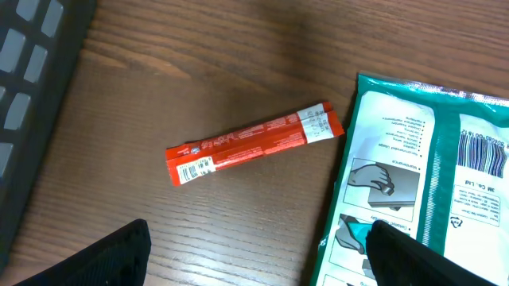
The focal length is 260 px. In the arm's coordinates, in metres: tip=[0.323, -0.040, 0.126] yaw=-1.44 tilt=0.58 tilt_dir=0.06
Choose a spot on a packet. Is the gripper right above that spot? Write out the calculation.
Packet: at (413, 166)
Where the gripper would land: (247, 199)
Offset right in the picture ≈ 0.130 m
Offset up in the picture ≈ 0.030 m
Picture right, in the arm's axes = (cos(yaw), sin(yaw)) = (cos(-1.44), sin(-1.44)) = (0.130, -0.991)
Picture up, in the arm's axes = (-sin(yaw), cos(yaw)) = (0.991, 0.130)
Move = offset right × picture right + offset up × picture up = 0.130 × (0.130, -0.991) + 0.030 × (0.991, 0.130) = (0.047, -0.125) m
Target = tip + move = (0.323, -0.040) + (0.047, -0.125) = (0.370, -0.165) m
Length of the move = √(0.047² + (-0.125)²) = 0.134 m
Lined up (within 0.02 m)? 0.134 ≥ 0.02, so no
